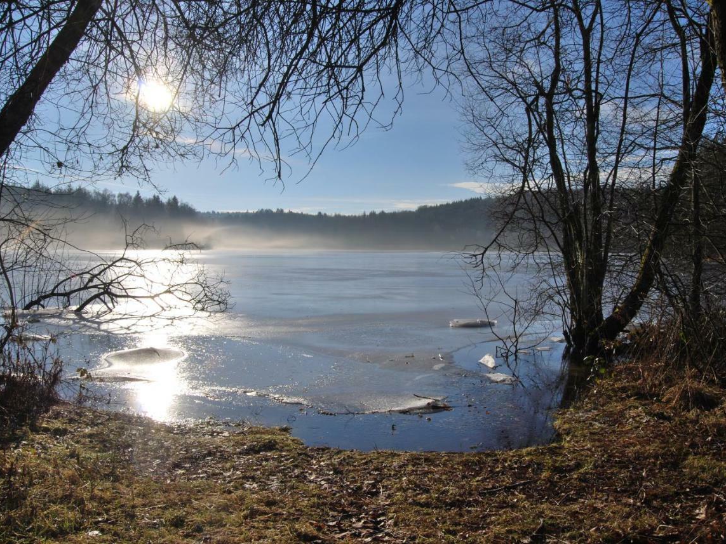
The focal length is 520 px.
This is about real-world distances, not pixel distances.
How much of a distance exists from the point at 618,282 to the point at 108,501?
7990mm

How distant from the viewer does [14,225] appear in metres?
5.54

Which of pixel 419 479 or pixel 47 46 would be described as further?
pixel 47 46

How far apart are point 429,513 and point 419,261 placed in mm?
39034

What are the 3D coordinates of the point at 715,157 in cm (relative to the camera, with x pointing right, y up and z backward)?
(332, 108, -493)

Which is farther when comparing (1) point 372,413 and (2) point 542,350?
(2) point 542,350

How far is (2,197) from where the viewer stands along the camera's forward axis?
5.19m

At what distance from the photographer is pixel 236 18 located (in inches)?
140

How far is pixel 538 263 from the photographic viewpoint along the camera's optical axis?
10.3 metres

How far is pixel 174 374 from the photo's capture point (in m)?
8.33

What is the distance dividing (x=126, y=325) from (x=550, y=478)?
1154 cm

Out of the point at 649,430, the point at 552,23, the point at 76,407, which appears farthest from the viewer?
the point at 552,23

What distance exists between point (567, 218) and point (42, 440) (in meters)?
8.30

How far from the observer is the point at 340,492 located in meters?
3.84

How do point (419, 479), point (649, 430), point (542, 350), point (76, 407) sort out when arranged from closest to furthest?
1. point (419, 479)
2. point (649, 430)
3. point (76, 407)
4. point (542, 350)

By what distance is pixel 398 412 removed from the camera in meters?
6.58

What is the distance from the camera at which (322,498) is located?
12.2 feet

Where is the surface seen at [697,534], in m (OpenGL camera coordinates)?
(1.76, -1.38, -2.76)

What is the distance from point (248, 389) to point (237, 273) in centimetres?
2143

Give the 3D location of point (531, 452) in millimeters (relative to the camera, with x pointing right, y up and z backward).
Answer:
(1492, -1605, -4642)

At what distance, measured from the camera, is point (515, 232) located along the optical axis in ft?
32.8

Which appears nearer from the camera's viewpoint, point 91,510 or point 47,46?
point 91,510

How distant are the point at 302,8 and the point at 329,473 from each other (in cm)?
345
